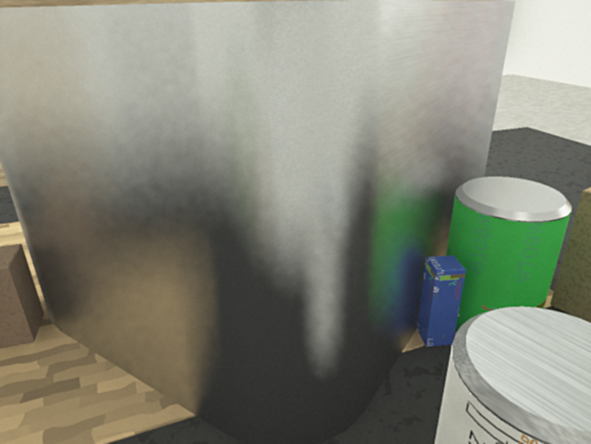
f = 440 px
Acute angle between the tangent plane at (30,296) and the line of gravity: 0 degrees
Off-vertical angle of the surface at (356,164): 0 degrees
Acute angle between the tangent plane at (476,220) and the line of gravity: 0 degrees
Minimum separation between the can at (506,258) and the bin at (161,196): 6 mm
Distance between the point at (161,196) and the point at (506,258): 221 mm
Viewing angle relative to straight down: 64 degrees
